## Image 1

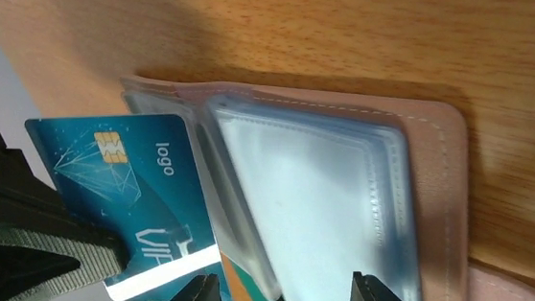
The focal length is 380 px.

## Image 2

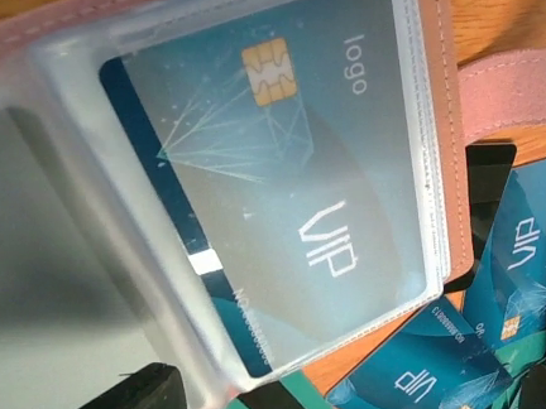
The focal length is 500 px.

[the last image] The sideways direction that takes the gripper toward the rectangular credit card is right.
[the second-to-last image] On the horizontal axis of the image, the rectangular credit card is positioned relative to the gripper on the left.
